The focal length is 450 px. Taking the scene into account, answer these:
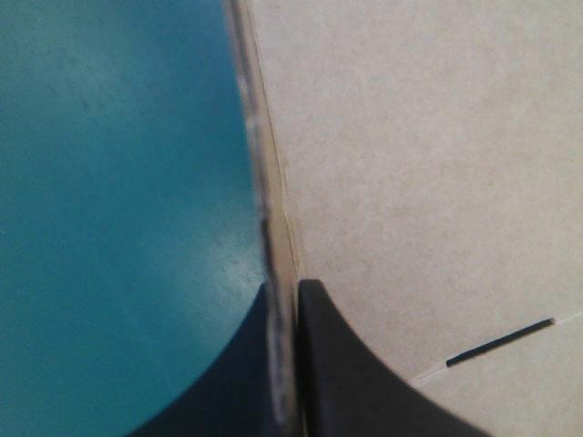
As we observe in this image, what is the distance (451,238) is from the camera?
242 millimetres

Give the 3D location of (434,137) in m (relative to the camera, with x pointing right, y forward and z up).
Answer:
(0.076, 0.234, 0.030)

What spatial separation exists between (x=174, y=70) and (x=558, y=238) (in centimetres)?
22.1

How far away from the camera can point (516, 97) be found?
0.734 ft

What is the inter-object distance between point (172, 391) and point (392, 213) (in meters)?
0.18

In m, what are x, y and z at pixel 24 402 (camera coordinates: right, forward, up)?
(-0.187, 0.323, -0.147)

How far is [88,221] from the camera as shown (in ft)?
0.92

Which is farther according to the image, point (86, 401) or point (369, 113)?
point (86, 401)

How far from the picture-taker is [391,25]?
22.7cm

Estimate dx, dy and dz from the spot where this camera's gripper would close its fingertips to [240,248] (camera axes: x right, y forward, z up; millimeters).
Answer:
(-30, 146, 1)

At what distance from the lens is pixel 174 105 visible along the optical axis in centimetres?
25.4

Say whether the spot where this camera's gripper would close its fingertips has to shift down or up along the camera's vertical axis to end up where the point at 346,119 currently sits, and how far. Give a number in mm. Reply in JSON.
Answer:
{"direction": "up", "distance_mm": 72}

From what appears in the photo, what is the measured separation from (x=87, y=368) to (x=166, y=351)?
0.197ft

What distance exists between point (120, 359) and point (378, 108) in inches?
8.99

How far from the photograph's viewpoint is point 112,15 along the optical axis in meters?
0.25

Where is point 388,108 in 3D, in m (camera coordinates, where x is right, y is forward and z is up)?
(0.052, 0.235, 0.046)

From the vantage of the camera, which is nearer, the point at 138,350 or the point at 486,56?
the point at 486,56

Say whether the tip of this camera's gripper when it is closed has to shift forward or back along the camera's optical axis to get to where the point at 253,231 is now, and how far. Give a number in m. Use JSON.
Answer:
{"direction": "forward", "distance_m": 0.142}

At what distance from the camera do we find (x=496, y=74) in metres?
0.22

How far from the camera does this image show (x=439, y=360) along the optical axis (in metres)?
0.26

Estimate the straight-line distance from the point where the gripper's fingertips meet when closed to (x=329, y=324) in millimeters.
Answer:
30

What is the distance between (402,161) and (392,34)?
6.5cm

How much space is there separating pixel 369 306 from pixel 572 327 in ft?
0.34

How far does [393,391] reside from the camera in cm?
6.8

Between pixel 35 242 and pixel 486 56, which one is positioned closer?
pixel 486 56
